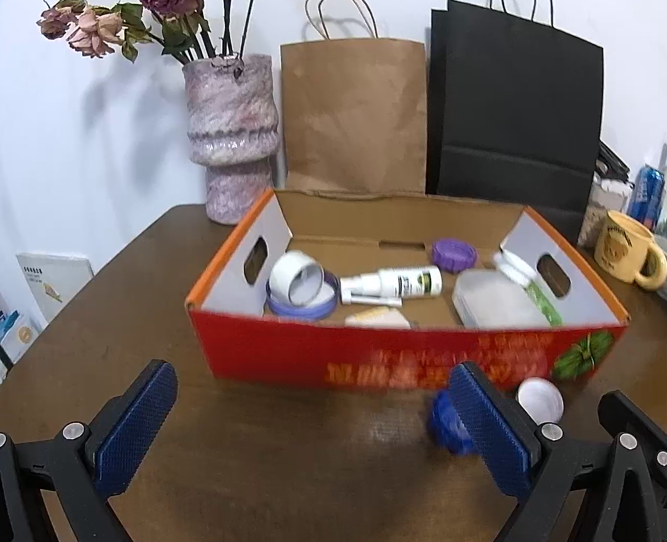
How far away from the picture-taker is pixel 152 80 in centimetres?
42.3

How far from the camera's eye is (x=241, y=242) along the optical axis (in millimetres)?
267

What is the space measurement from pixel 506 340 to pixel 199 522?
0.685ft

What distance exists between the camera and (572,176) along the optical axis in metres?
0.35

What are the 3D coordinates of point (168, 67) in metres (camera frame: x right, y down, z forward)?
(-0.273, -0.345, 0.414)

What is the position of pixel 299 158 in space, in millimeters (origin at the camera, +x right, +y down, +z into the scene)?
(-47, -162, 443)

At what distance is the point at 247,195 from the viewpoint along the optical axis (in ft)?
1.40

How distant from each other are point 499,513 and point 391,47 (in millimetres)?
481

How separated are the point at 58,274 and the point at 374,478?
96.4 cm

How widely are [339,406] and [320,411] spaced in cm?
1.3

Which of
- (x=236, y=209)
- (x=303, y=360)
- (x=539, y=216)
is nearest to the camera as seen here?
(x=303, y=360)

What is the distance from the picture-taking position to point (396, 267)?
353 millimetres

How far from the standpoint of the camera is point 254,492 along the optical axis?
0.489ft

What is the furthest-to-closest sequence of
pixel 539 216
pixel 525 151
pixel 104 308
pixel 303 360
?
pixel 525 151 → pixel 539 216 → pixel 104 308 → pixel 303 360

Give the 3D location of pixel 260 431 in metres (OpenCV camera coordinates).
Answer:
(-0.046, 0.103, 0.186)

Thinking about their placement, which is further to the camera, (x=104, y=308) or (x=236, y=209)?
(x=236, y=209)

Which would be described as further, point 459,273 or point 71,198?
point 71,198

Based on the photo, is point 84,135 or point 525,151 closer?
point 525,151

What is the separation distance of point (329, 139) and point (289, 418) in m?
0.35

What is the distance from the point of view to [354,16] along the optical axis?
36.3 cm

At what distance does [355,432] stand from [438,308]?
0.15 metres

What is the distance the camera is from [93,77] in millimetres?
409

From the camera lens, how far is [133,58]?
278 millimetres
